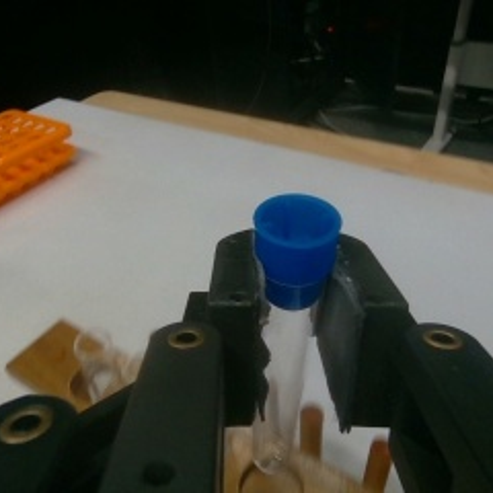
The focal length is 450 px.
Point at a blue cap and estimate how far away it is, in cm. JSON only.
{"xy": [296, 220], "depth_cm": 9.4}
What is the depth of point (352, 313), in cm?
7.8
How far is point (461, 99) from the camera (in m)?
2.029
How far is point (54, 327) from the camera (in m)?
0.226
